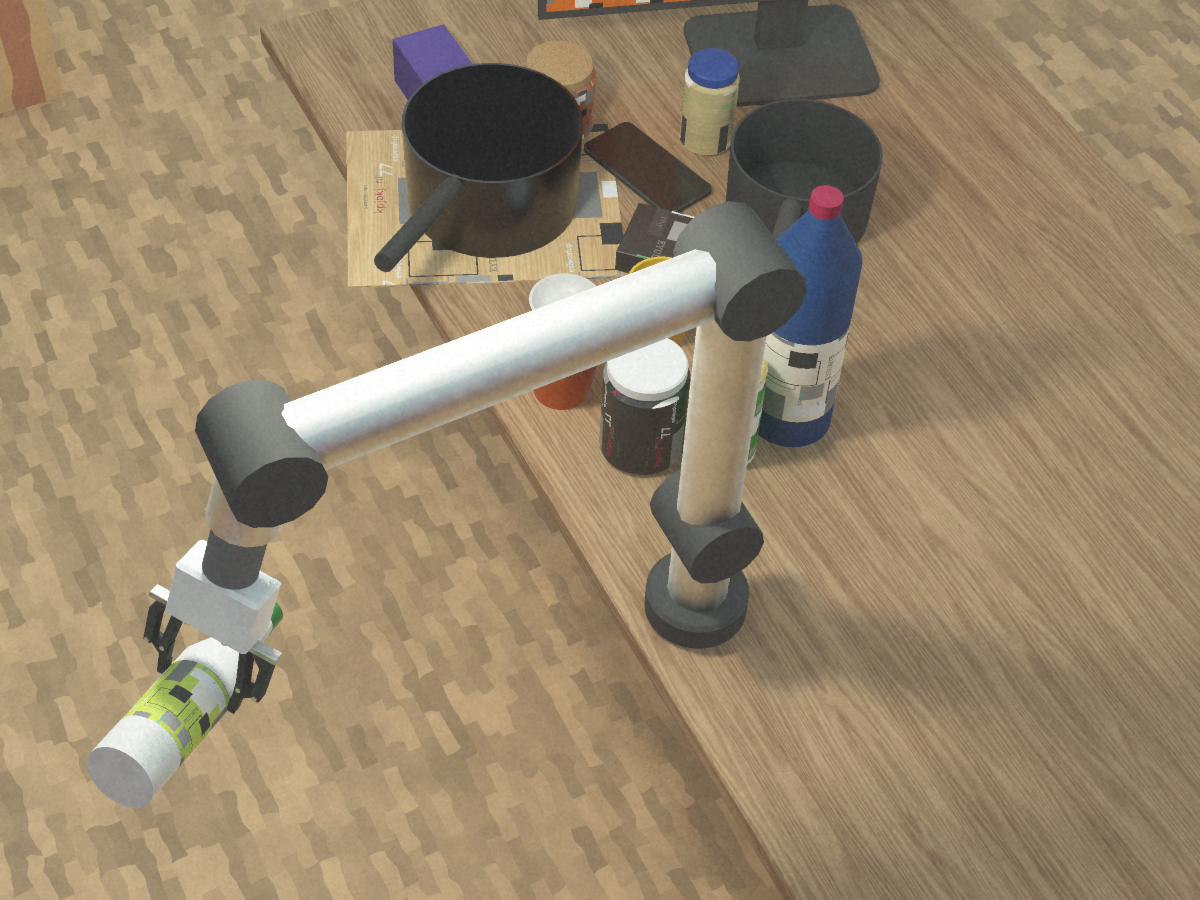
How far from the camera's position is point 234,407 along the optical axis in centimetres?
144.4

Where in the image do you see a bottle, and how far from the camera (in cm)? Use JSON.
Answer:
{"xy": [167, 722], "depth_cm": 155.5}

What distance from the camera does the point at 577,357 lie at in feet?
4.898

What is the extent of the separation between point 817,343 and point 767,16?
63.8cm

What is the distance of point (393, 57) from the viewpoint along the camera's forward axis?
2.347 meters

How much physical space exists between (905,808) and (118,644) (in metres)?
1.218

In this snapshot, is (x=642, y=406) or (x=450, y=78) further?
(x=450, y=78)

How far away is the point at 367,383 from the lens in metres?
1.462

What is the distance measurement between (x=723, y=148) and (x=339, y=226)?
3.155 feet

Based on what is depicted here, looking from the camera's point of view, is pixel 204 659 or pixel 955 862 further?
pixel 955 862

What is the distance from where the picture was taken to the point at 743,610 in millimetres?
1861

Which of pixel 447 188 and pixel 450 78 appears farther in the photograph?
pixel 450 78

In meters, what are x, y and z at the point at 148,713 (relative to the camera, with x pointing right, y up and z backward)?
(-0.358, -0.209, -1.556)

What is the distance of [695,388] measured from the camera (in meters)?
1.632

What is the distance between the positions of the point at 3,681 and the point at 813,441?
45.30 inches

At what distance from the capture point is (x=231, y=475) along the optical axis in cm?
142.2

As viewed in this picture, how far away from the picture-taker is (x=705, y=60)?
2.245m

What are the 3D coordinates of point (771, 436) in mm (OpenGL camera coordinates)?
(177, 14, -2029)

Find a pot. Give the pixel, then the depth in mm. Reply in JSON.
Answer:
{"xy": [803, 162], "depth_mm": 2307}
